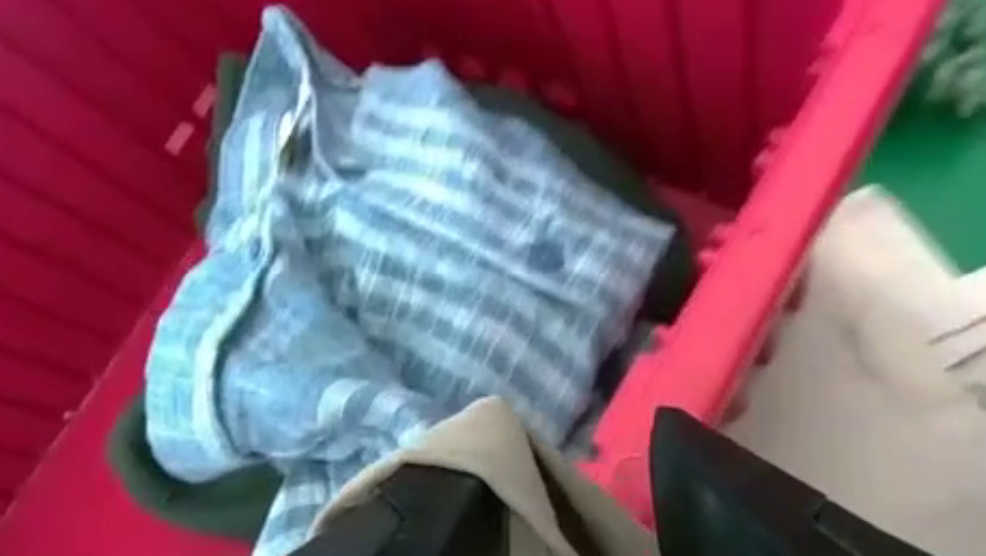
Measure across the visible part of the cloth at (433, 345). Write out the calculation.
Physical size ≈ 16.8 cm
Edge pixels: (198, 264), (586, 399)
Apparent size = √((586 - 198)² + (399 - 264)²) = 411 px
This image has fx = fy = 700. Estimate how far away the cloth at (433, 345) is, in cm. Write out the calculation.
Distance from the camera = focal length × physical size / apparent size = 700 × 16.8 / 411 = 28.6 cm
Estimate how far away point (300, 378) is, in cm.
23.7
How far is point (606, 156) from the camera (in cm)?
36.9
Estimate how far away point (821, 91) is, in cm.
18.2
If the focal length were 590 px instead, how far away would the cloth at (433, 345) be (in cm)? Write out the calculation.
Distance from the camera = focal length × physical size / apparent size = 590 × 16.8 / 411 = 24.1 cm
